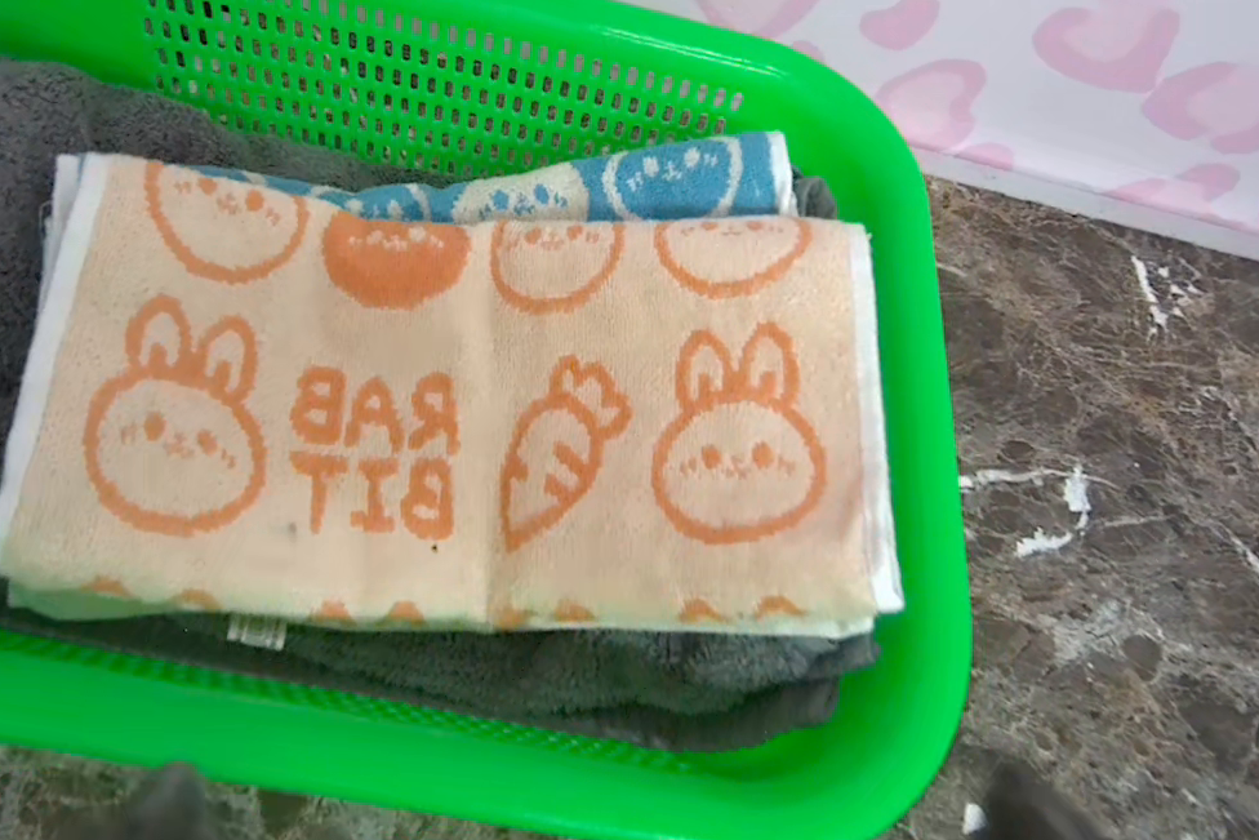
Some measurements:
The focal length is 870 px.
Suppose the picture is shown in a mirror. Does the orange-cream rabbit towel at (390, 425) then appear on the right?
Yes
If the image were mistakenly rotated 180 degrees, which side of centre would the orange-cream rabbit towel at (390, 425) land on, right or left?
Right
Pulling the green basket at (425, 65) toward the side edge of the photo it's farthest from: left or right?
Right
